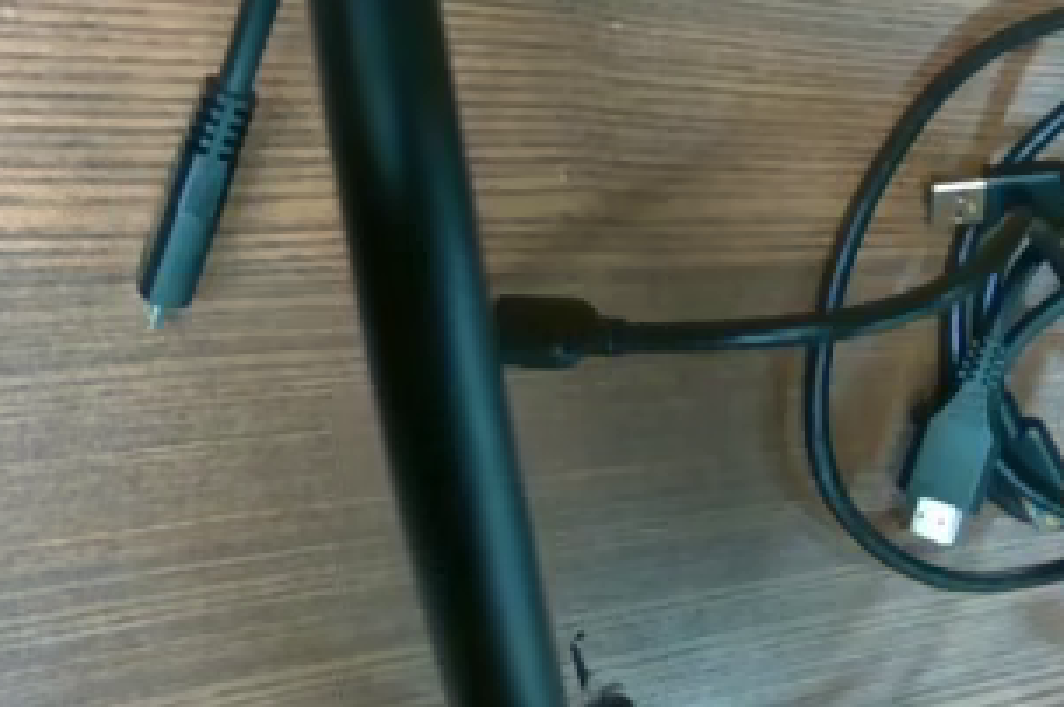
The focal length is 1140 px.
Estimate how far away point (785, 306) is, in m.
0.267
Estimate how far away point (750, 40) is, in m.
0.249
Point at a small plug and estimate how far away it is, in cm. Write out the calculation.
Location: (180, 239)
Edges: (150, 326), (232, 91)
Size in pixels = √((232 - 150)² + (326 - 91)²) = 249 px
True size ≈ 4.5 cm
Depth = focal length × true size / size in pixels = 1140 × 4.5 / 249 = 20.6 cm
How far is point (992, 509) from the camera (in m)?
0.313
